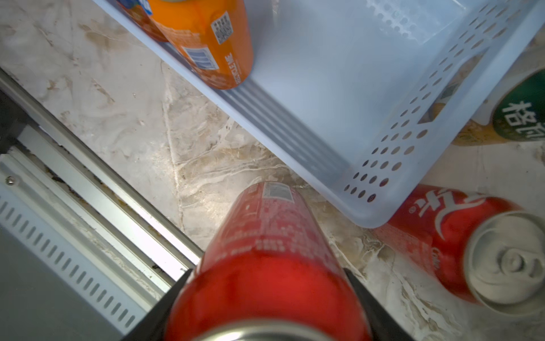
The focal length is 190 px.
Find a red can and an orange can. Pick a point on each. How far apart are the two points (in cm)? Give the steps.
Red can: pixel (470, 237), depth ≈ 10.9 cm
Orange can: pixel (205, 27), depth ≈ 11.7 cm
Offset across the image ≈ 19.3 cm
Depth offset = 11.7 - 10.9 = 0.8 cm
Distance = √(offset across the image² + depth offset²) = √(19.3² + 0.8²) = 19.3 cm
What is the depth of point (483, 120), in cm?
15.9
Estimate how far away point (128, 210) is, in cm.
23.2
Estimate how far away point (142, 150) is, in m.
0.224
